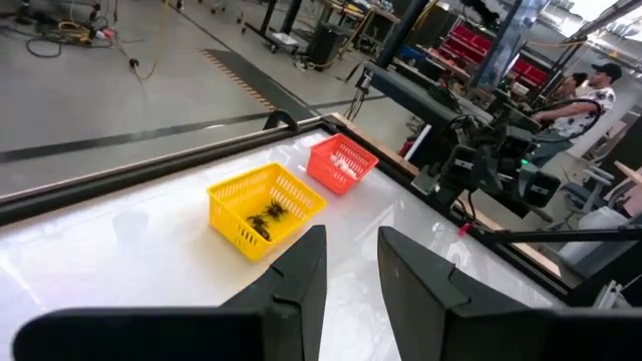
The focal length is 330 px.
Prompt: Estimate how far from the lens pixel (379, 155) is. Report lengths in metres. Leave out the unit.
Response: 0.893

Prompt: Based on this photo, what's the distance between pixel (371, 228) and pixel (192, 81), in metres? Leave out the unit.
Response: 2.493

Prompt: which one closer to camera, pixel (509, 153) or pixel (500, 280)?
Response: pixel (509, 153)

Prompt: Does the gap between the lens and pixel (192, 81) exceed 2 m? (Y/N)
Response: Y.

Prompt: How far is pixel (509, 153) from pixel (404, 300), in metres? Leave out the unit.
Response: 0.602

Prompt: Distance, pixel (379, 155) to pixel (500, 280), in metres? Leave out the unit.
Response: 0.414

Prompt: Quick one: depth of pixel (371, 228), in metres? Leave out the unit.
Response: 0.600

Prompt: Determine whether pixel (86, 278) is positioned farther from the camera than pixel (404, 300). (Y/N)
Response: Y.

